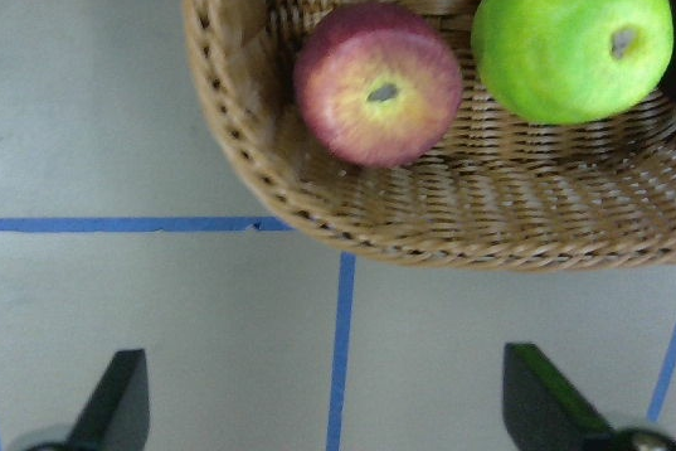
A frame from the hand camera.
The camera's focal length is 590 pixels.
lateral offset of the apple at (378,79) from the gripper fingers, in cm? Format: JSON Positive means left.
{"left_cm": -3}
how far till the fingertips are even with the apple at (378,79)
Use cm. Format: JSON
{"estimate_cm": 10}
